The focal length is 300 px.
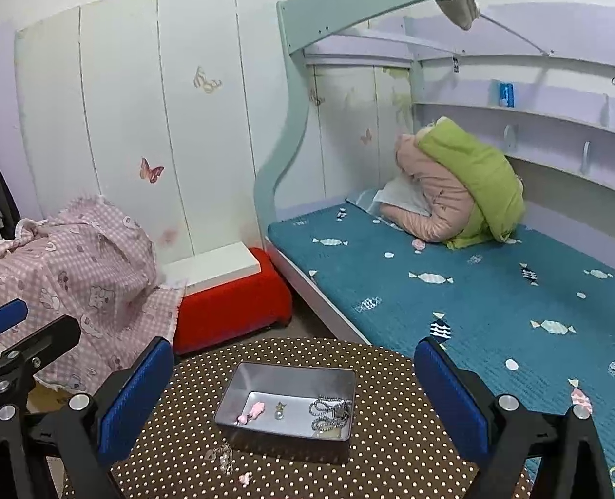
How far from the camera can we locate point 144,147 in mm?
1215

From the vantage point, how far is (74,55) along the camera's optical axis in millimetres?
856

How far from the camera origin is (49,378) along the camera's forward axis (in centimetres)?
61.6

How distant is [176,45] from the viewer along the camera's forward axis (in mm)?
1084

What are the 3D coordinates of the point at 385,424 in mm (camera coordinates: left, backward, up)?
(-97, -311, -210)

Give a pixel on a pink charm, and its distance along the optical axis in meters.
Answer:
[253,413], 0.335 meters

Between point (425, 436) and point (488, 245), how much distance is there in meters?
1.183

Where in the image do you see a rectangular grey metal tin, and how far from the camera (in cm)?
(289,406), 34.8 cm

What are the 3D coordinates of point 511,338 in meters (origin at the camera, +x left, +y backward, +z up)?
(-0.607, -0.713, -0.258)

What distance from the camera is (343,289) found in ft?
3.488

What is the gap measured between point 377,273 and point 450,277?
0.938 feet

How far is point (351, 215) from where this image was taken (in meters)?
1.650

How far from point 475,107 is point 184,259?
1.807m

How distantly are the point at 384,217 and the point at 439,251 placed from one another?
1.347 feet

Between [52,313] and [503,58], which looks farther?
[503,58]

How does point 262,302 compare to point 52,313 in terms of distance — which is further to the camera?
point 262,302

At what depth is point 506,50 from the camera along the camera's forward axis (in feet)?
3.413

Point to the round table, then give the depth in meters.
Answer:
[391, 474], 0.248 meters

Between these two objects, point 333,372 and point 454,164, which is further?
point 454,164

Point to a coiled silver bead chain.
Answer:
(331, 411)

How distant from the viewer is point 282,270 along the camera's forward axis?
147.0 cm
